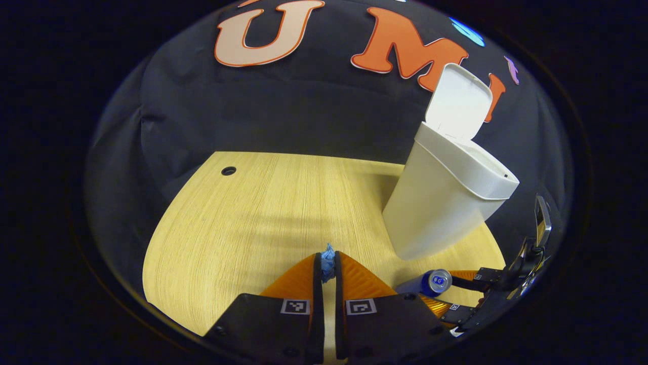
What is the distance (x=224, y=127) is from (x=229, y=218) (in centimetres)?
31.2

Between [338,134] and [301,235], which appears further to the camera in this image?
[338,134]

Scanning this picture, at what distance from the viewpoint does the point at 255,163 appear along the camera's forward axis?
449 millimetres

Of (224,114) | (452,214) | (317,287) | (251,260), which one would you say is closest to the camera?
(317,287)

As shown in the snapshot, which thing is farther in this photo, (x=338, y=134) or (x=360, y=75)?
(x=338, y=134)

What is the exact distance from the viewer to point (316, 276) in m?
0.092

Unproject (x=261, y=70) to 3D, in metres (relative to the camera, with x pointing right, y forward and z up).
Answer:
(-0.157, 0.280, 0.324)

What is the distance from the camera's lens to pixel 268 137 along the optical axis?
44.9 cm

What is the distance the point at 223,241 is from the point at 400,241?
1.106ft

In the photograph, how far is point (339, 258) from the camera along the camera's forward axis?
0.121 metres

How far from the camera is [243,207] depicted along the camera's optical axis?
33.7 cm

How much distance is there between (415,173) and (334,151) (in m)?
0.314

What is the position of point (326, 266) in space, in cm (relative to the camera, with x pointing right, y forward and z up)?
(0.1, 11.3, -7.1)

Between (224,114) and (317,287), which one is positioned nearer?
(317,287)

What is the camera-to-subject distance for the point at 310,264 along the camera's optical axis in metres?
0.108

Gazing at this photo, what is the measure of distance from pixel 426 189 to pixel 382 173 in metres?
0.290

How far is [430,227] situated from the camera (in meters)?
0.191

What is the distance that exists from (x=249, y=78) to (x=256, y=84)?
3.2 cm

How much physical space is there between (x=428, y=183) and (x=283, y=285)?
222mm

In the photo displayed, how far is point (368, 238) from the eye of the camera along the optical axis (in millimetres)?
304

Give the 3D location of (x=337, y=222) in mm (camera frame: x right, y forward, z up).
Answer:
(26, 329, -86)

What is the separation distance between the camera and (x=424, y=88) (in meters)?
0.313

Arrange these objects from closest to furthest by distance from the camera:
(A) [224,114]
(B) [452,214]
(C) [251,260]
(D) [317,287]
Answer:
1. (D) [317,287]
2. (B) [452,214]
3. (C) [251,260]
4. (A) [224,114]
